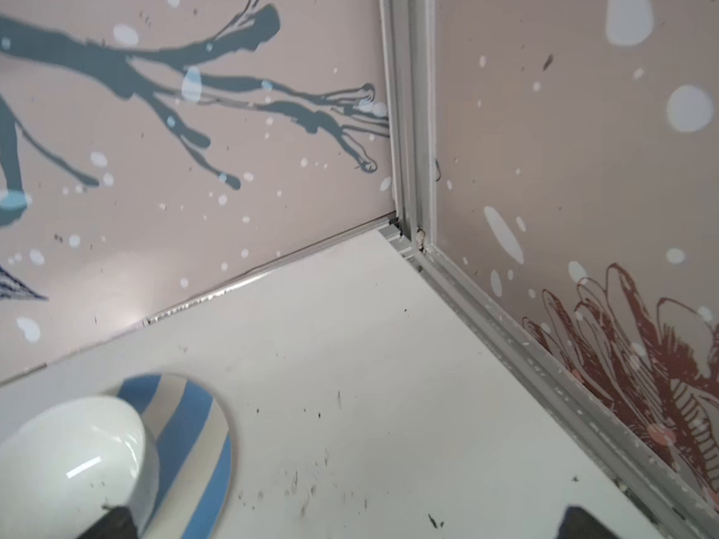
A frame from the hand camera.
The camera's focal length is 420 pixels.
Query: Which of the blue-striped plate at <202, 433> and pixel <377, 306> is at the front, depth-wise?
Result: the blue-striped plate at <202, 433>
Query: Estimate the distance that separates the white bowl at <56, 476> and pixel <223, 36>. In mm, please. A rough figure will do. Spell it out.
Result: three hundred seventy-eight millimetres
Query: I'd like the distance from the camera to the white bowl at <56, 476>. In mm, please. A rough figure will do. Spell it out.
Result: two hundred eighty-four millimetres
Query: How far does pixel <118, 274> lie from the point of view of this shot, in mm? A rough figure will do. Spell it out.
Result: four hundred sixty-eight millimetres
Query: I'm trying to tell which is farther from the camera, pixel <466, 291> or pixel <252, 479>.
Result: pixel <466, 291>
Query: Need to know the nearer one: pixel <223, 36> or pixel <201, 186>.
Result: pixel <223, 36>
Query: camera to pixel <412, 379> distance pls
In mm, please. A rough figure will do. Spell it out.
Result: three hundred sixty-one millimetres
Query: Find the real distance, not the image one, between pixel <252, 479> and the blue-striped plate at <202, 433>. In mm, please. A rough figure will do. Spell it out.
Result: fifty-nine millimetres
